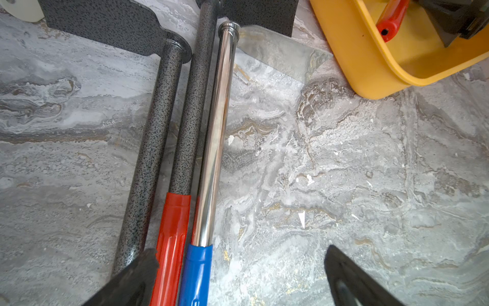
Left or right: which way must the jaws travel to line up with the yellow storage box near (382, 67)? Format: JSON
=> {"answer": "right"}
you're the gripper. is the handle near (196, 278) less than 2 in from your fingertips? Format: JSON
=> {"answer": false}
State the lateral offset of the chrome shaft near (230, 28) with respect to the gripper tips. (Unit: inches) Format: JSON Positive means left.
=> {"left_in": 0.5}
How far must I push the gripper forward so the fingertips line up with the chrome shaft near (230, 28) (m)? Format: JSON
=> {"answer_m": 0.191}
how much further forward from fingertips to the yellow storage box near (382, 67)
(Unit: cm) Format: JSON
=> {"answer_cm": 17.1}
